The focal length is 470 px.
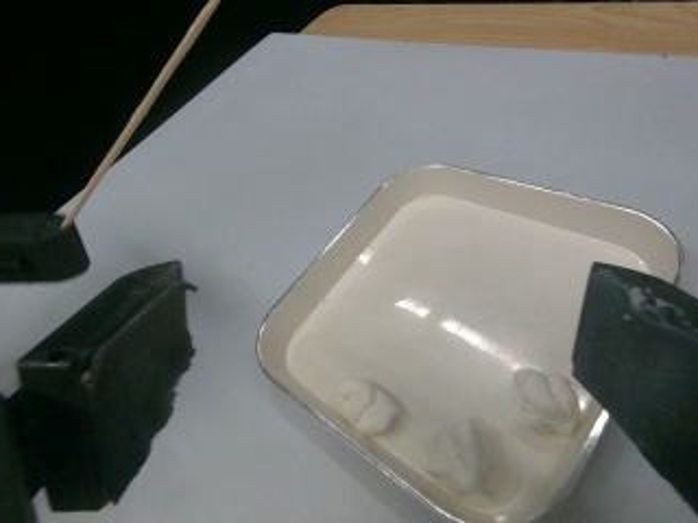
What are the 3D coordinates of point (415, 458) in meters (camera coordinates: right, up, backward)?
(0.026, -0.079, -0.189)

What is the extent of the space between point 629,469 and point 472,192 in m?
0.147

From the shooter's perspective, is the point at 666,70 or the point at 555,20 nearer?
the point at 666,70

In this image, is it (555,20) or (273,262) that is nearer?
(273,262)

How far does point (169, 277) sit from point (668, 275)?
190mm

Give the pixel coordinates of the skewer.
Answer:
(145, 107)

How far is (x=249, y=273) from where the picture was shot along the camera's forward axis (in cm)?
29.3

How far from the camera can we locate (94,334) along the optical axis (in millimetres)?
62

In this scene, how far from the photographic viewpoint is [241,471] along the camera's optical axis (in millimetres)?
212

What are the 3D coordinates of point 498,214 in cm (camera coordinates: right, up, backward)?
(7.8, 2.5, -25.2)

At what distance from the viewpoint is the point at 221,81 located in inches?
19.45

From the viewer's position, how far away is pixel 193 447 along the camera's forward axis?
22.8 cm

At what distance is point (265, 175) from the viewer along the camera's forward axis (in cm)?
35.6

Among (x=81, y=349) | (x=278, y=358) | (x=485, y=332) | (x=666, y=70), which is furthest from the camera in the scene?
(x=666, y=70)

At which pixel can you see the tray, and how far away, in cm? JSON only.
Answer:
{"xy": [308, 284], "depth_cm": 25.0}

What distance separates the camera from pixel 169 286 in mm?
79

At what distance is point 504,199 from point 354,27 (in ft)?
1.156

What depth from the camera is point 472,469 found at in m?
0.173

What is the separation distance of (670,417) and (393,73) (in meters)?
0.357
